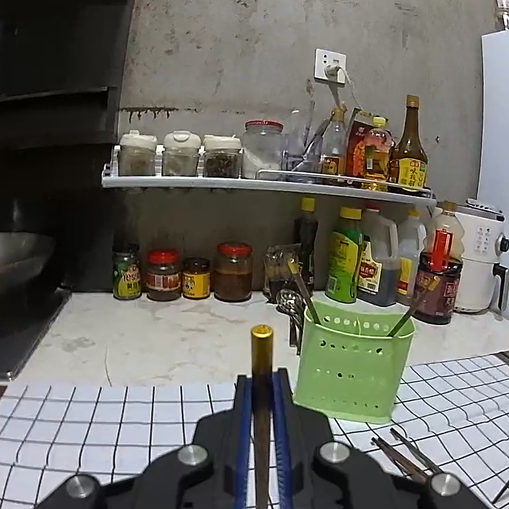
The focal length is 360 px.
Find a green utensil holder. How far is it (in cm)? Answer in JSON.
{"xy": [350, 368], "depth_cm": 43.3}
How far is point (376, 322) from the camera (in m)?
0.490
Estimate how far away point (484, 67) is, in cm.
82.3
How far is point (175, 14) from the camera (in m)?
0.656
